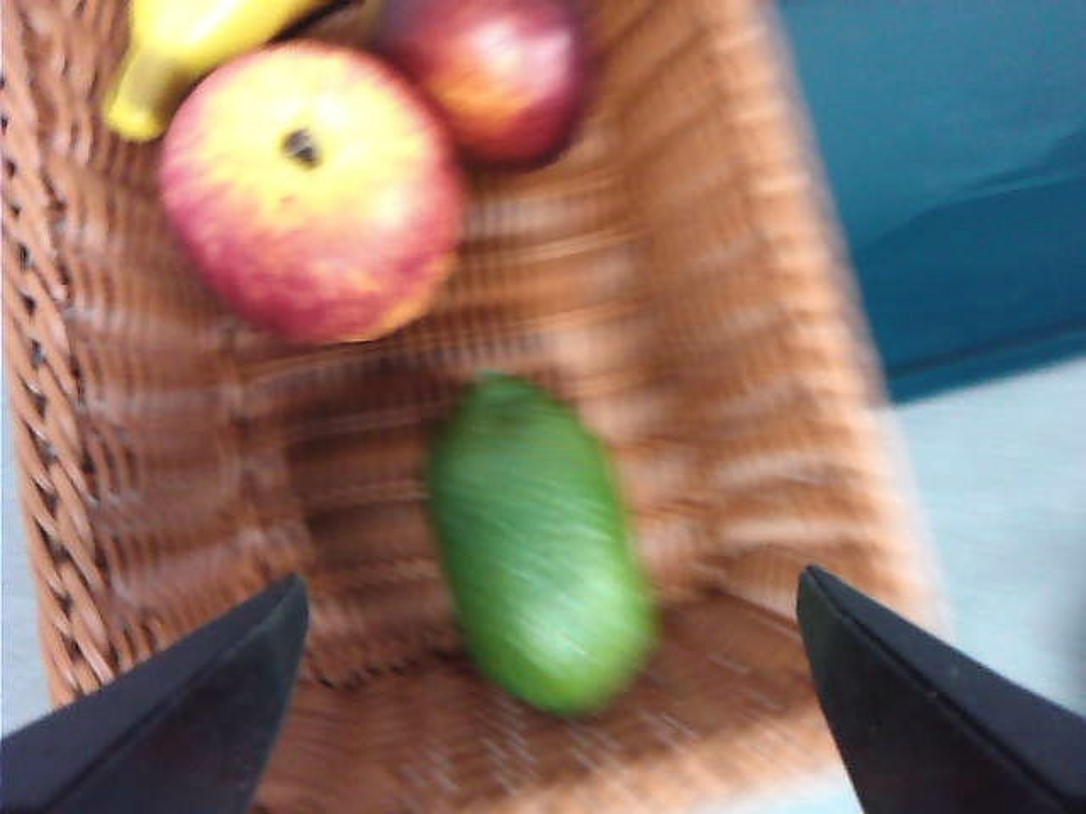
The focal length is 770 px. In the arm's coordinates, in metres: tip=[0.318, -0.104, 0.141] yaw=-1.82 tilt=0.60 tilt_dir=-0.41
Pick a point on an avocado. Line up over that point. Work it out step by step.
Avocado: at (538, 541)
Spot straight below the gripper: (533, 591)
Error right in the image ≈ 0.001 m
Error up in the image ≈ 0.012 m
Image right, in the arm's axes = (cos(yaw), sin(yaw)) = (cos(-1.82), sin(-1.82)) = (-0.247, -0.969)
Image up, in the arm's axes = (-sin(yaw), cos(yaw)) = (0.969, -0.247)
Move = error right × image right + error up × image up = 0.001 × (-0.247, -0.969) + 0.012 × (0.969, -0.247) = (0.011, -0.004) m
New position = tip + move = (0.318, -0.104) + (0.011, -0.004) = (0.329, -0.108) m
Length of the move = √(0.011² + (-0.004)²) = 0.012 m
Lined up to begin with (within 0.02 m)? 0.012 < 0.02, so yes
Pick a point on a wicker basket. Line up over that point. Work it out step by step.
Wicker basket: at (715, 338)
Spot straight below the gripper: (533, 591)
Error right in the image ≈ 0.056 m
Error up in the image ≈ 0.073 m
Image right, in the arm's axes = (cos(yaw), sin(yaw)) = (cos(-1.82), sin(-1.82)) = (-0.247, -0.969)
Image up, in the arm's axes = (-sin(yaw), cos(yaw)) = (0.969, -0.247)
Move = error right × image right + error up × image up = 0.056 × (-0.247, -0.969) + 0.073 × (0.969, -0.247) = (0.057, -0.072) m
New position = tip + move = (0.318, -0.104) + (0.057, -0.072) = (0.375, -0.176) m
Length of the move = √(0.057² + (-0.072)²) = 0.092 m
Lined up to begin with (within 0.02 m)? 0.092 ≥ 0.02, so no
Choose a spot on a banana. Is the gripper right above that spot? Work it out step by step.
Banana: at (177, 51)
Spot straight below the gripper: (533, 591)
Error right in the image ≈ -0.094 m
Error up in the image ≈ 0.137 m
Image right, in the arm's axes = (cos(yaw), sin(yaw)) = (cos(-1.82), sin(-1.82)) = (-0.247, -0.969)
Image up, in the arm's axes = (-sin(yaw), cos(yaw)) = (0.969, -0.247)
Move = error right × image right + error up × image up = -0.094 × (-0.247, -0.969) + 0.137 × (0.969, -0.247) = (0.156, 0.057) m
New position = tip + move = (0.318, -0.104) + (0.156, 0.057) = (0.474, -0.047) m
Length of the move = √(0.156² + 0.057²) = 0.166 m
Lined up (within 0.02 m)? 0.166 ≥ 0.02, so no
